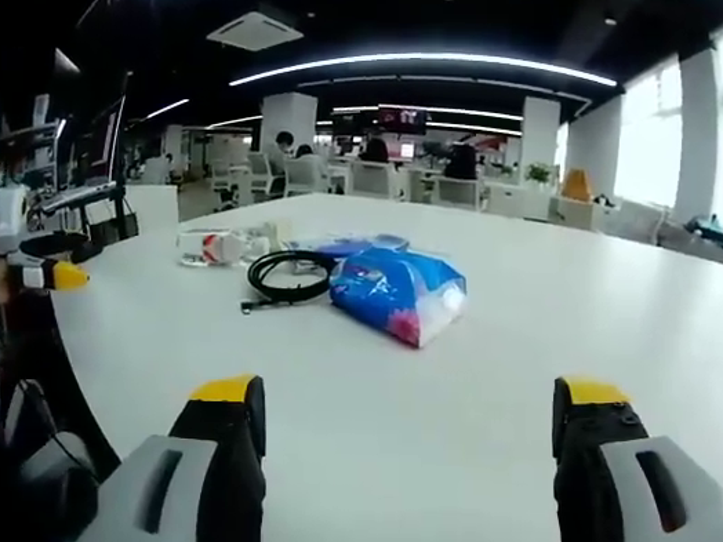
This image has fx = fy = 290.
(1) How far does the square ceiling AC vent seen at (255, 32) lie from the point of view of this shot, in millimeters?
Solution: Around 2874 mm.
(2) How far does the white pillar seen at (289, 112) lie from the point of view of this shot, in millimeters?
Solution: Around 4986 mm.
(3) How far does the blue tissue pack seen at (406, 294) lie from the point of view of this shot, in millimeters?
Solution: Around 298 mm.
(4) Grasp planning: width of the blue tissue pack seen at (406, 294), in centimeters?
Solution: I'd estimate 9.4 cm.
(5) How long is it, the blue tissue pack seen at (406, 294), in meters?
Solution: Approximately 0.151 m.
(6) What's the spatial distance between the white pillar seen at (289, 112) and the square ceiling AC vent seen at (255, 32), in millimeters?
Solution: Roughly 2147 mm.
